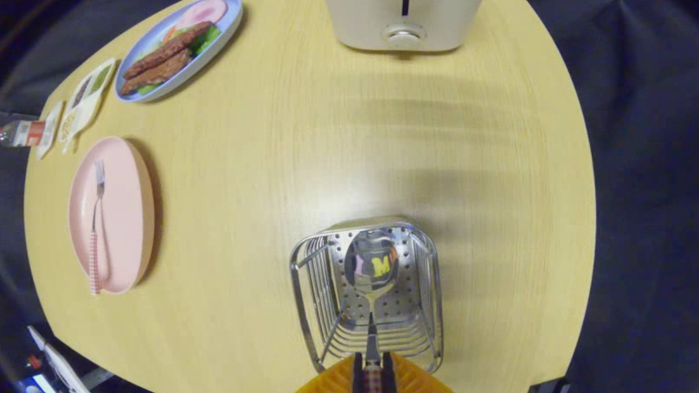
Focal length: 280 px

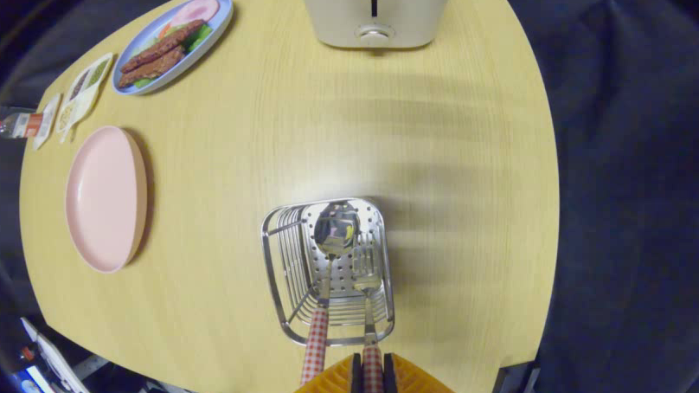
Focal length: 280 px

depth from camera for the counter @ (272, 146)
27.7 centimetres

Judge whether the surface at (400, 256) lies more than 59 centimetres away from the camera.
No

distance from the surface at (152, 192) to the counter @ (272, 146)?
17.5 centimetres

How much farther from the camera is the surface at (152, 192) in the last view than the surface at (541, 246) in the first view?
6.1 centimetres

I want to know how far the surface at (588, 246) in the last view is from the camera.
58.3 centimetres

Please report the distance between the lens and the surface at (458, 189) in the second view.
26.5 centimetres

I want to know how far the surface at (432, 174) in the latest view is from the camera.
26.6 centimetres

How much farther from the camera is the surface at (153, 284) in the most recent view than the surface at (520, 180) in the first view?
5.2 centimetres

